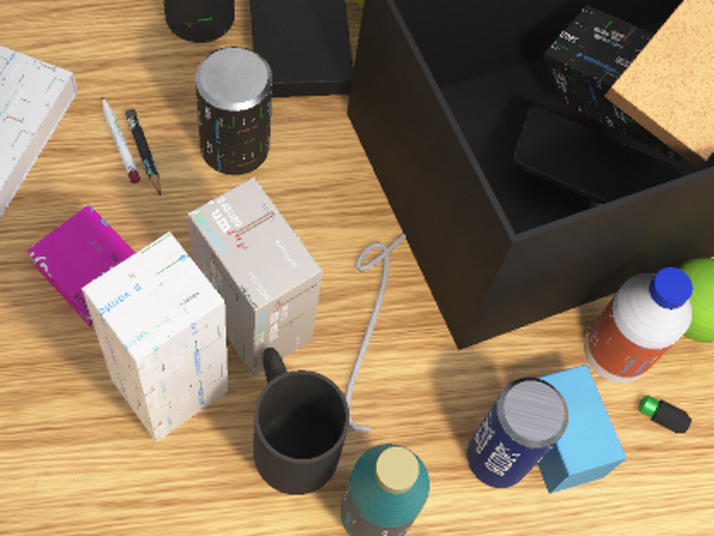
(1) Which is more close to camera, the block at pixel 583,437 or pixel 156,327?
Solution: pixel 156,327
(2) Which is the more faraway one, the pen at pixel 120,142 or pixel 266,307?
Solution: pen at pixel 120,142
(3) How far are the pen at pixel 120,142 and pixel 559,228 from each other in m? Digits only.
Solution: 0.442
